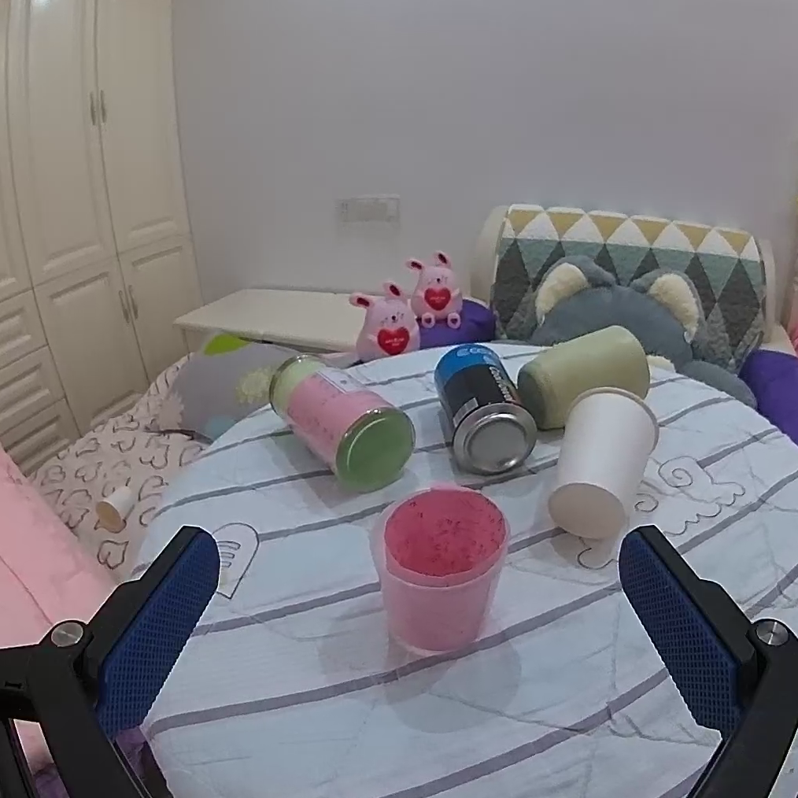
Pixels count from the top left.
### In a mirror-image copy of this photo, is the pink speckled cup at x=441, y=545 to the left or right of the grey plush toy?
Right

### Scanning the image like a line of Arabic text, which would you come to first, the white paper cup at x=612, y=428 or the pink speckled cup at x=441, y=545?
The white paper cup

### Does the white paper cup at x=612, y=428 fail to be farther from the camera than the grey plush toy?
Yes

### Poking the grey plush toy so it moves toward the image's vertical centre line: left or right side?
Right

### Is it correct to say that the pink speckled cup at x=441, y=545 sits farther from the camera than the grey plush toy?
No

